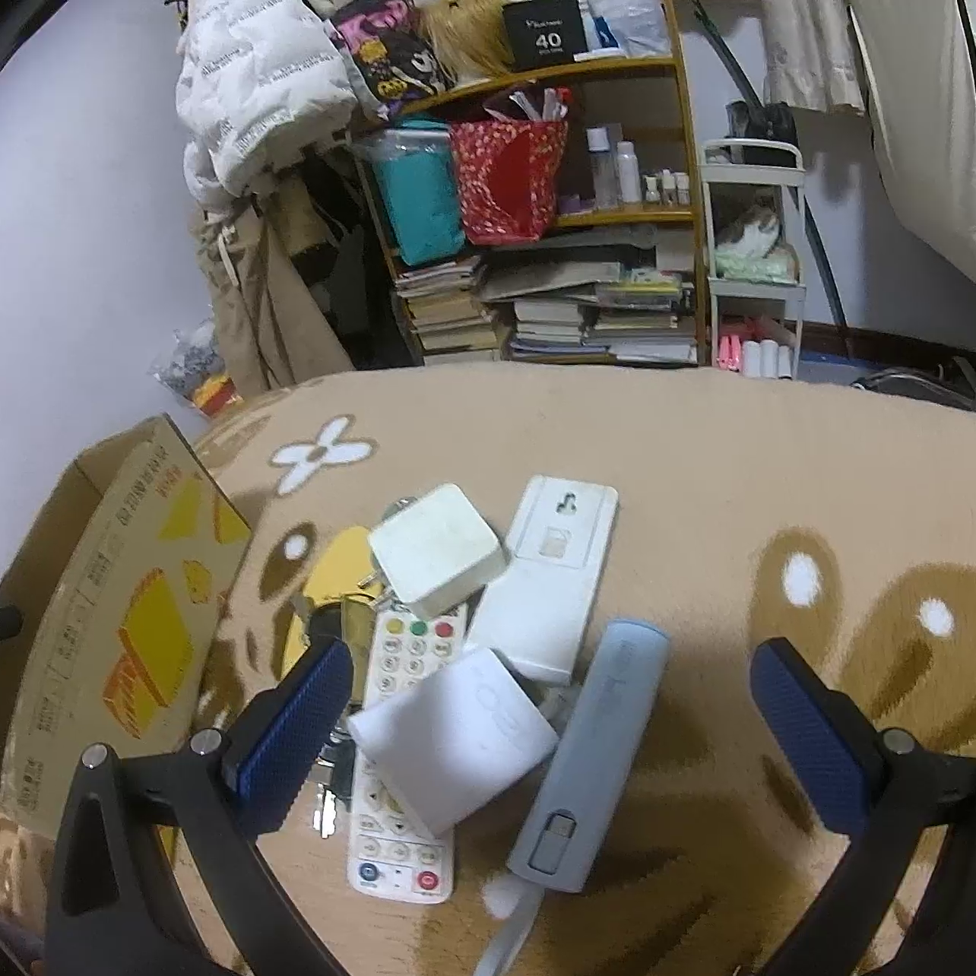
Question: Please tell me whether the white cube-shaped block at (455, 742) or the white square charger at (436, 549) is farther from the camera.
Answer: white square charger

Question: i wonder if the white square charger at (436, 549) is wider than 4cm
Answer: Yes.

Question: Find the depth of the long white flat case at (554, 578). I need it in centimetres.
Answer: 21.0

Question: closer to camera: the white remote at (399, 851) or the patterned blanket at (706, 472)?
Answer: white remote

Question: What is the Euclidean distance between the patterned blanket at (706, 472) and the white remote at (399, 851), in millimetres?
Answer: 242

